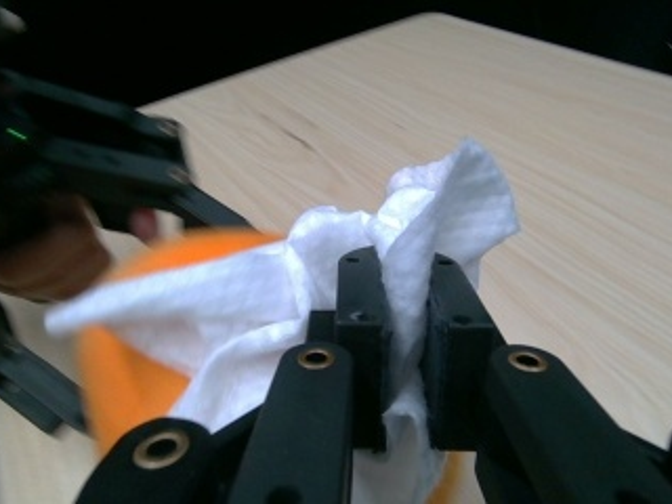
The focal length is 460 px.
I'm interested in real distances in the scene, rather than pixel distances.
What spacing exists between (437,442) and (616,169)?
335 millimetres

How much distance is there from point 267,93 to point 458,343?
0.47m

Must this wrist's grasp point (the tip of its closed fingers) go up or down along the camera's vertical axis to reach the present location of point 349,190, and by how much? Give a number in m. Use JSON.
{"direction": "up", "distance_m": 0.054}

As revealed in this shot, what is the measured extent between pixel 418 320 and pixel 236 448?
41mm

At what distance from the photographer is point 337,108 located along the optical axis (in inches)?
17.80

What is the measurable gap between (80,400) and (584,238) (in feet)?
0.92

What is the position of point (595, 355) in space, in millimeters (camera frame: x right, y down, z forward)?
(129, 52, 223)

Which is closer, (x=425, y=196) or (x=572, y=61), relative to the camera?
(x=425, y=196)

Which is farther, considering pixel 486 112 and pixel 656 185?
pixel 486 112

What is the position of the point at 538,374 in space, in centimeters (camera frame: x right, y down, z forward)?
(2.8, 1.7, 6.3)

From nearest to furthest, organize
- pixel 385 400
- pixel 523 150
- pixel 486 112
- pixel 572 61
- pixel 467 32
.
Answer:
pixel 385 400
pixel 523 150
pixel 486 112
pixel 572 61
pixel 467 32

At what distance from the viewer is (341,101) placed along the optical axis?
462 mm

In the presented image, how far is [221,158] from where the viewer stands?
1.323ft

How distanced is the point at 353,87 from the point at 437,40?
159 millimetres

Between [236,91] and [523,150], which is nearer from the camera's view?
[523,150]

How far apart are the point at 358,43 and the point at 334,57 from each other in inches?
2.21

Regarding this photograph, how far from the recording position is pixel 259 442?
0.172ft

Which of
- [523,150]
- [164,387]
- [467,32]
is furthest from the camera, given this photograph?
[467,32]

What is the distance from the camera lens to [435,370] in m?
0.08

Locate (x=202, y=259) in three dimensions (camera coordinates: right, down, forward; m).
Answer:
(-0.034, 0.002, 0.119)

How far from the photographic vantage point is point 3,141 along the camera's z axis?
15.3 centimetres

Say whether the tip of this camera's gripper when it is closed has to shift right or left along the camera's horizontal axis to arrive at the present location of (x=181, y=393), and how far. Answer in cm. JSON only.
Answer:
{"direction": "left", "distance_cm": 4.5}

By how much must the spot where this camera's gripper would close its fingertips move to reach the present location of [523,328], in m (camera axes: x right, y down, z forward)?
(0.088, 0.034, 0.127)

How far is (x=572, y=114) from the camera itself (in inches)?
15.74

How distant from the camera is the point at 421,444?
79 mm

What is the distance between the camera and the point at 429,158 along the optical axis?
0.37m

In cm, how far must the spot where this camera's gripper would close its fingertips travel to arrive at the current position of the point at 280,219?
22.6
